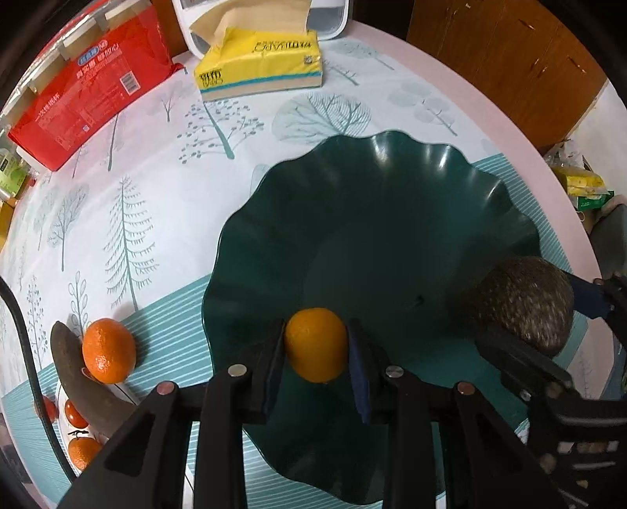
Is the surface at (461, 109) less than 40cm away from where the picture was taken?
Yes.

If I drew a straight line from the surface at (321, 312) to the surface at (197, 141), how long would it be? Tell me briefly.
The segment joining the surface at (321, 312) and the surface at (197, 141) has a length of 19.7cm.

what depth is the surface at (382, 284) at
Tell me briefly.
The surface at (382, 284) has a depth from the camera of 14.0cm.

